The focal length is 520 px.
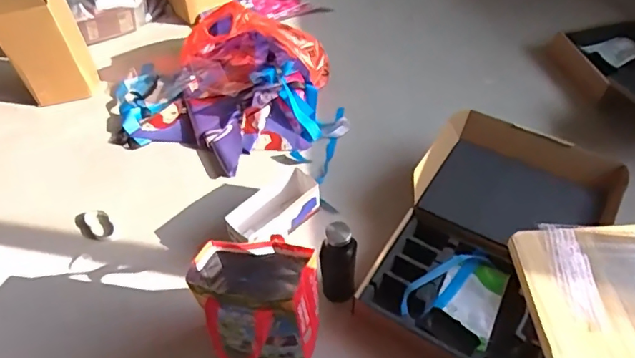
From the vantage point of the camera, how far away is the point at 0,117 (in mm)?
1494

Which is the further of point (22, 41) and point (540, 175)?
point (22, 41)

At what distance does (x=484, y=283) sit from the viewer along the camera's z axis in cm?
109.7

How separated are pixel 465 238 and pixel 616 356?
1.981 ft

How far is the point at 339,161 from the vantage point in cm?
133.8

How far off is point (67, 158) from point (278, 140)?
23.47 inches

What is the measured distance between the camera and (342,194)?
1268 millimetres

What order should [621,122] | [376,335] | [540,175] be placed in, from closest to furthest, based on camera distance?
[376,335]
[540,175]
[621,122]

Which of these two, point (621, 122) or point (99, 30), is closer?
point (621, 122)

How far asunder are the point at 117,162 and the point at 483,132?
96.8 cm

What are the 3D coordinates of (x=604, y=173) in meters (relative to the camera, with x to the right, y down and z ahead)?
(0.620, -0.012, 1.130)

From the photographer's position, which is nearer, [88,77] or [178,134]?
[178,134]

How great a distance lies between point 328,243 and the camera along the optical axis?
956 mm

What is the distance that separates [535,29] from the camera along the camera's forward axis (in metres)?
1.65

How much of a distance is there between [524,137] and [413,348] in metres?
0.56

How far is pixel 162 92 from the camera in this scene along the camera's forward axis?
4.946ft

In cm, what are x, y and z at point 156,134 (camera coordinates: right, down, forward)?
(-43.4, -11.9, 141.5)

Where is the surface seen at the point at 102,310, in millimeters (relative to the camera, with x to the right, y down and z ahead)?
(-460, 281, 1121)

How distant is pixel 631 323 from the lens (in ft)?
1.70

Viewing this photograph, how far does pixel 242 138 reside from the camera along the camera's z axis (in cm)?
136.7

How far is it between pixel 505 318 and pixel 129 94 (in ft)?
3.76

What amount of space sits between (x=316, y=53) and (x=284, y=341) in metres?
0.84

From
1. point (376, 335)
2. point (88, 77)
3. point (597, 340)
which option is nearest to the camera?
point (597, 340)
